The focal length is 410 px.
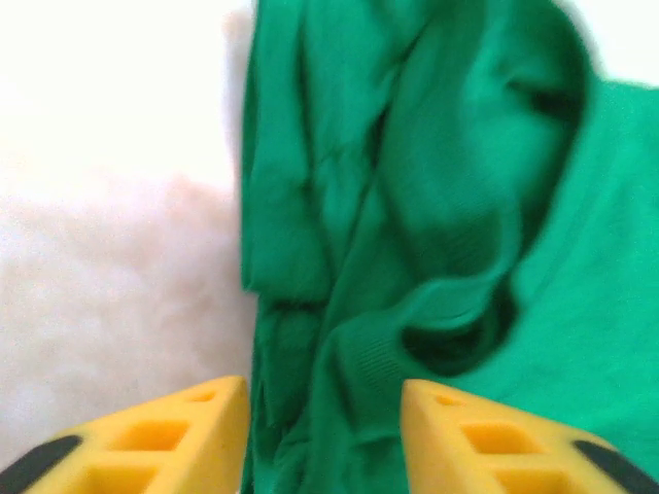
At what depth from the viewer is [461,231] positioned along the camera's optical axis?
12.5cm

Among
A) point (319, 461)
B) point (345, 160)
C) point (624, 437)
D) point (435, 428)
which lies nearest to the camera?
point (435, 428)

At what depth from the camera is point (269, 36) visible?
0.446ft

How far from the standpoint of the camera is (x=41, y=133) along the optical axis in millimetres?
129

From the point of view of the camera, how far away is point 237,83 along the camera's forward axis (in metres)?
0.153

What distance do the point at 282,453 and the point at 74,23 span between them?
0.520 feet

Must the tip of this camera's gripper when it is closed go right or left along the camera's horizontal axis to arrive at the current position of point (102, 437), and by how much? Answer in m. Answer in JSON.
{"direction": "left", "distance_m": 0.036}

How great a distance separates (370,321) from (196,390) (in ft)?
0.178

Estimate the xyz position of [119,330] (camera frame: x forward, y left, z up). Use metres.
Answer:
(0.127, 0.064, -0.025)

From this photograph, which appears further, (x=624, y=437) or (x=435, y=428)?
(x=624, y=437)

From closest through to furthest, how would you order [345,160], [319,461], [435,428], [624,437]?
1. [435,428]
2. [319,461]
3. [345,160]
4. [624,437]

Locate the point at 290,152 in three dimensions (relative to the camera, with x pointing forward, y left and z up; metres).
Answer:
(0.136, 0.011, 0.033)

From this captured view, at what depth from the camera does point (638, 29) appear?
0.236m

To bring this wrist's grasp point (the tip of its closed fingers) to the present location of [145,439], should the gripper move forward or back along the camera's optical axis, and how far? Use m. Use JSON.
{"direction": "back", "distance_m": 0.021}

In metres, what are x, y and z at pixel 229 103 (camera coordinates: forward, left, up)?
(0.150, 0.035, 0.055)

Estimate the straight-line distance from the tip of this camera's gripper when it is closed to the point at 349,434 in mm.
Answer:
28

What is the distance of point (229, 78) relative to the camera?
0.152 m

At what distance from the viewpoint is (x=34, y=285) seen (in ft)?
0.398

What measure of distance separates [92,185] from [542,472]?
0.459ft

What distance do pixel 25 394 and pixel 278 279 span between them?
0.265 ft

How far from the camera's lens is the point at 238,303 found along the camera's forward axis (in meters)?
0.139

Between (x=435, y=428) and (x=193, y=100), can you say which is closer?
(x=435, y=428)

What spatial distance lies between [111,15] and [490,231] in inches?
5.84

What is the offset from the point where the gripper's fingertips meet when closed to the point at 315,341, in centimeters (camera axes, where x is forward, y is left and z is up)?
(3.9, 0.3, 0.5)

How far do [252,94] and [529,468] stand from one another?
0.434 ft

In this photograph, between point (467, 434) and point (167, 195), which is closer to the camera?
point (467, 434)

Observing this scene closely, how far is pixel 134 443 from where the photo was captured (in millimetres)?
70
